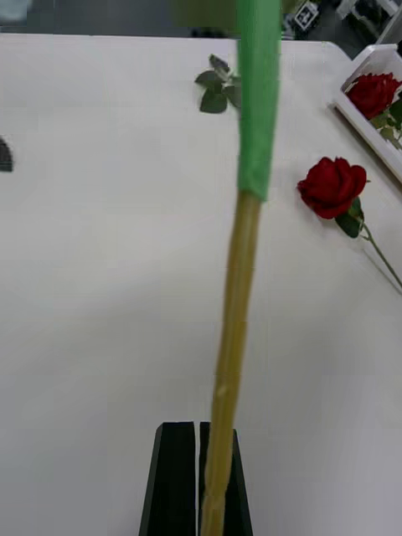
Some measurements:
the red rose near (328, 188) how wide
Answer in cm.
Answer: Around 7.5 cm across.
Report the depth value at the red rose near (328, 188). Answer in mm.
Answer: 455 mm from the camera.
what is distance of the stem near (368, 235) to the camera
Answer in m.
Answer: 0.532 m from the camera.
